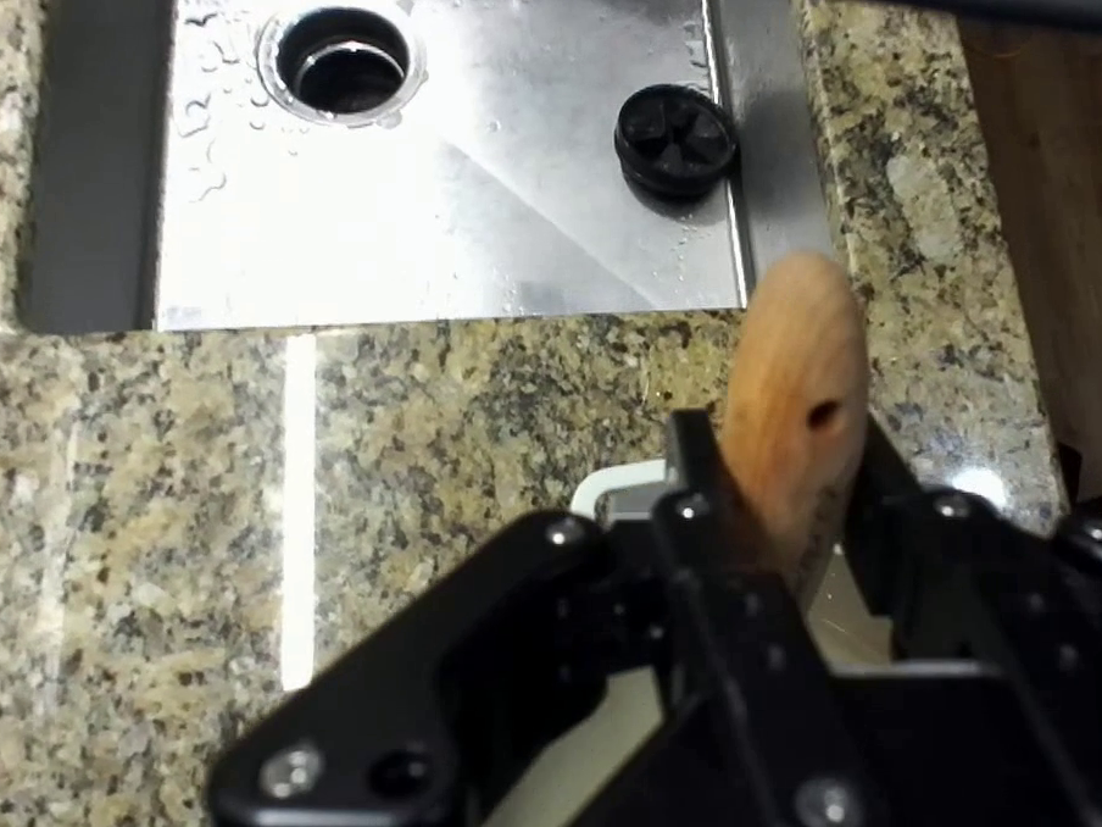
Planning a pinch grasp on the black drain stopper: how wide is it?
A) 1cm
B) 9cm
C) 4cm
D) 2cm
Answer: B)
